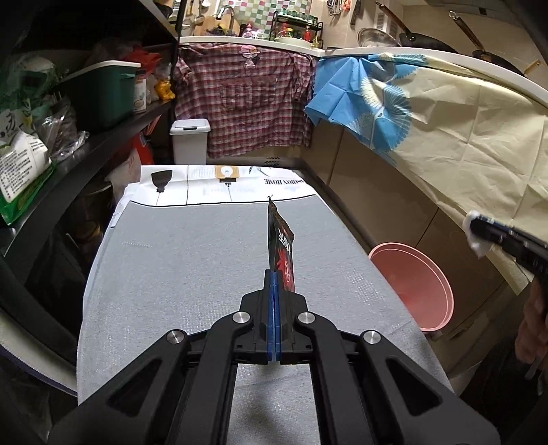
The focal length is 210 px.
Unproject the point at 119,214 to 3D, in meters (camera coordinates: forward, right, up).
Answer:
(0.334, -0.306, 0.017)

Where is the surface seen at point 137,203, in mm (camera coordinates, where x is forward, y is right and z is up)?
(366, -280, 40)

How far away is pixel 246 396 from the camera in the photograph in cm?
16.1

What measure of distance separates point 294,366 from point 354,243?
24.9 centimetres

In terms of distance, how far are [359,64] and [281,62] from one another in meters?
0.468

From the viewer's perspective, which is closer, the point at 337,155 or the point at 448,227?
the point at 448,227

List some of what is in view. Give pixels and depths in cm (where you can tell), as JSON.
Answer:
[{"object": "black shelf", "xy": [113, 132], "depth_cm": 32.0}, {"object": "black sachet", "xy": [282, 253], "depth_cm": 14.8}, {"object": "pink basin", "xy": [416, 284], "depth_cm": 46.1}, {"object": "green-and-white packet", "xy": [21, 168]}, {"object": "grey mat", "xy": [192, 260], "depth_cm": 29.8}, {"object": "white sheet", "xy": [219, 187], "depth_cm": 47.4}]

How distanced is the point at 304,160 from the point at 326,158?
27.9cm

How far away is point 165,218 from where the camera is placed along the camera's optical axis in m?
0.362

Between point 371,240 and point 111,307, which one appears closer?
point 111,307

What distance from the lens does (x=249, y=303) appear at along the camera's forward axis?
94 mm

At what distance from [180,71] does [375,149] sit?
97.3 centimetres

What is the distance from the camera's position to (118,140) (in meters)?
0.335

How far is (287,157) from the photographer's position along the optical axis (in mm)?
1355

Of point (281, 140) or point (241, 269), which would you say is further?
point (281, 140)

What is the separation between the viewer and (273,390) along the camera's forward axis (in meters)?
0.171

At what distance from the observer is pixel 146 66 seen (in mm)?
481

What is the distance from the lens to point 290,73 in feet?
3.193
